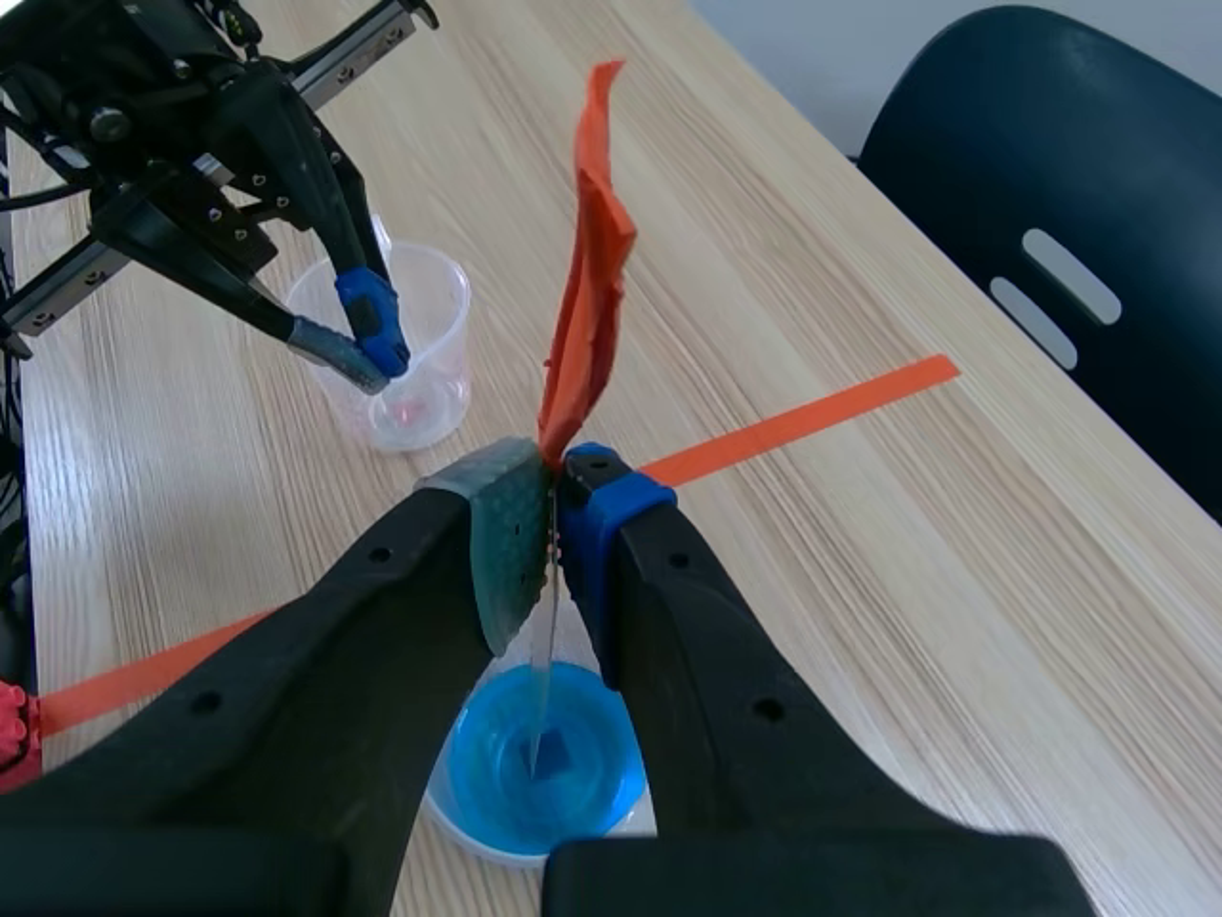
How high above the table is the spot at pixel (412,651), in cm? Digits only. 27.8
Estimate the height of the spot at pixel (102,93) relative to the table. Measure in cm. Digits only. 24.1
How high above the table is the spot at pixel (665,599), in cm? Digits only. 28.7
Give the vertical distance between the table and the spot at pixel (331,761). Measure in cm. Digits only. 28.6
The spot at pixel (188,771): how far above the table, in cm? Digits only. 30.1
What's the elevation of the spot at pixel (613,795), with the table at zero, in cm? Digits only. 2.2
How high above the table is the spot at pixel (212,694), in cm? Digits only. 29.6
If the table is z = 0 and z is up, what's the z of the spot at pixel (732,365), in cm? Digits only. 0.0
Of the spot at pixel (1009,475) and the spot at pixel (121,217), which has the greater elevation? spot at pixel (121,217)
